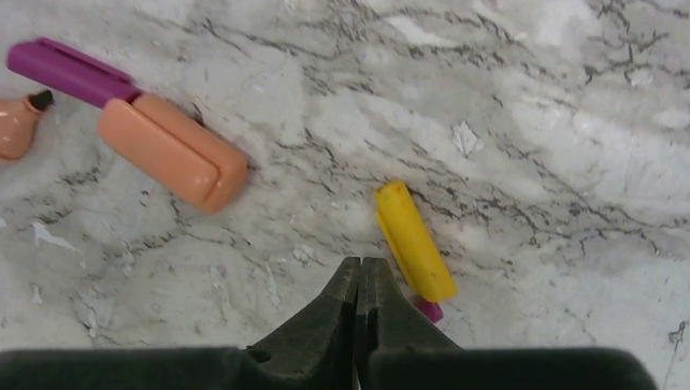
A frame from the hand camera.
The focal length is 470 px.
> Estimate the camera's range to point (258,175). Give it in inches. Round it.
6 in
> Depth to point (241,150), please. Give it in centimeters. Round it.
16 cm
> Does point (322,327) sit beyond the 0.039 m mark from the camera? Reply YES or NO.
YES
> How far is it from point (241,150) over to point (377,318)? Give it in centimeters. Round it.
9 cm
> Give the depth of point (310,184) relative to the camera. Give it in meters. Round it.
0.16 m
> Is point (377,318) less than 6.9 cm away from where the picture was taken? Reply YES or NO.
NO
